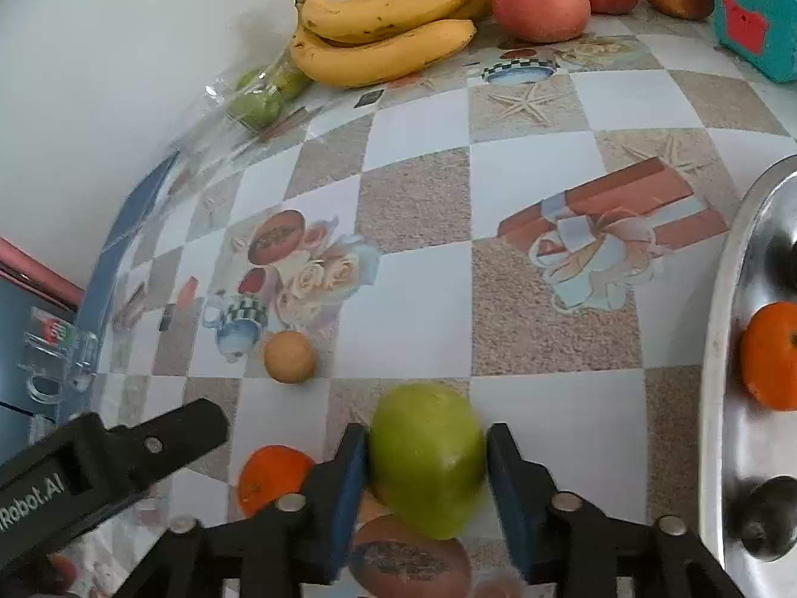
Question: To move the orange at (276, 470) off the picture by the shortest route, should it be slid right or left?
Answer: left

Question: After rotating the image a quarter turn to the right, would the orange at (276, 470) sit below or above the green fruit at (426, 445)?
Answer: above

